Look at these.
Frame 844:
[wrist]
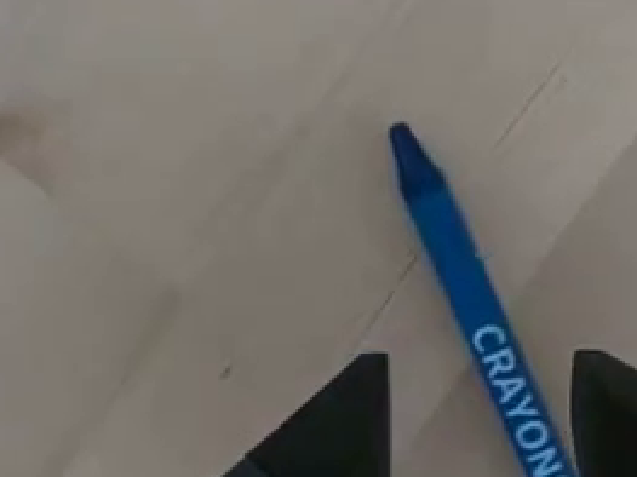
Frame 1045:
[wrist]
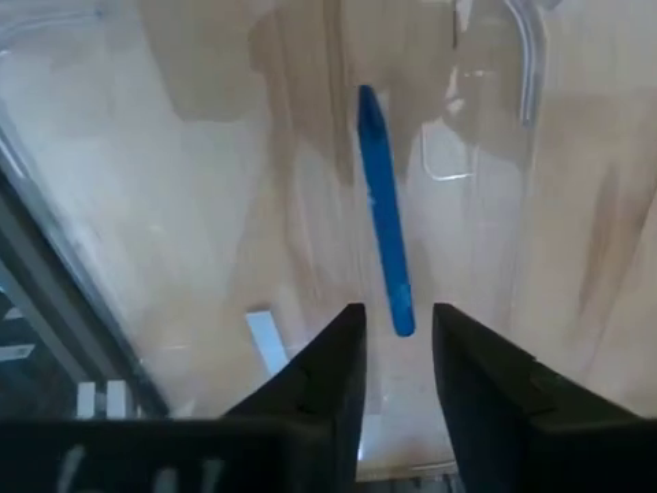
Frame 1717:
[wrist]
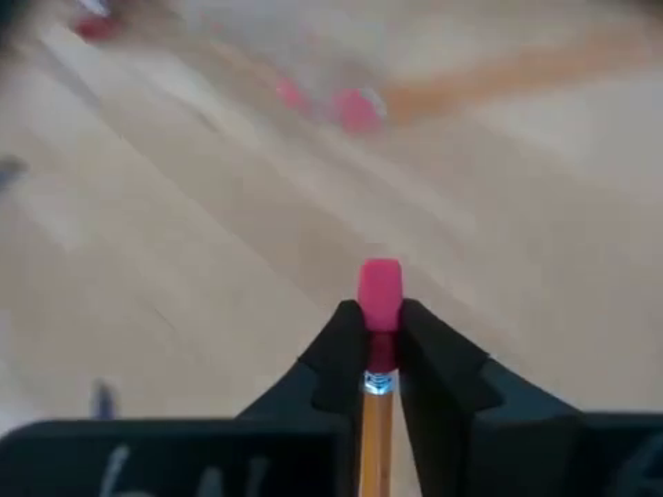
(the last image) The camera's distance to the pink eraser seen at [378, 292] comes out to 100mm.
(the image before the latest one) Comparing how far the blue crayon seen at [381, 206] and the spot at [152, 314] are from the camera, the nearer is the blue crayon seen at [381, 206].
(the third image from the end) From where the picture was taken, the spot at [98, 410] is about 145mm away.
